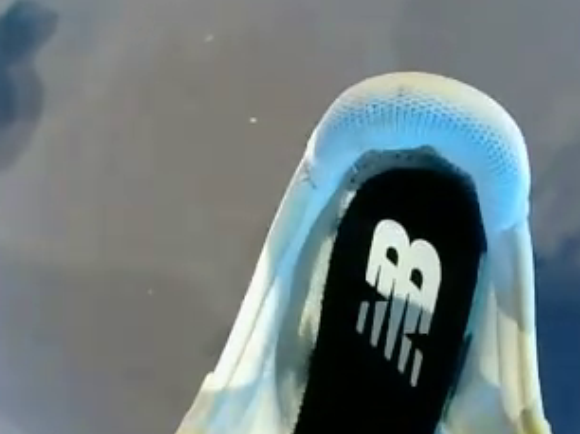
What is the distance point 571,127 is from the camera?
17.1cm

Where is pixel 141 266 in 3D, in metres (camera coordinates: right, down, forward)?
(-0.079, 0.022, 0.200)

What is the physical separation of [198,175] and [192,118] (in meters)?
0.032

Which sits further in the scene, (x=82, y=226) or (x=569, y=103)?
(x=82, y=226)

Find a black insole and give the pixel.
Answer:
(383,355)

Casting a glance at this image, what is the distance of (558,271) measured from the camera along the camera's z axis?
6.52 inches

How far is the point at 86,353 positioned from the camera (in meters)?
0.203

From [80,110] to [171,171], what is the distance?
0.273 ft

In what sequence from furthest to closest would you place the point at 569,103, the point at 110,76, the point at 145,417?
the point at 110,76 > the point at 145,417 > the point at 569,103

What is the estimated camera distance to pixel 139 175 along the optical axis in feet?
0.673

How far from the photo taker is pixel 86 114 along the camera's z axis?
216 mm

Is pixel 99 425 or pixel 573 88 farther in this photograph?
pixel 99 425

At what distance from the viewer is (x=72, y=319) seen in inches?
8.11

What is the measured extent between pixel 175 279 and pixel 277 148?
0.082m

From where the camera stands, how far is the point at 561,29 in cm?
17.7

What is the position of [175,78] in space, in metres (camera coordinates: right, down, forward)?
(-0.065, -0.079, 0.207)

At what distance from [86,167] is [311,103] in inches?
5.19

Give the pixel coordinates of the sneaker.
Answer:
(262, 334)

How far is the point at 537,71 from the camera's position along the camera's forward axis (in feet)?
0.580
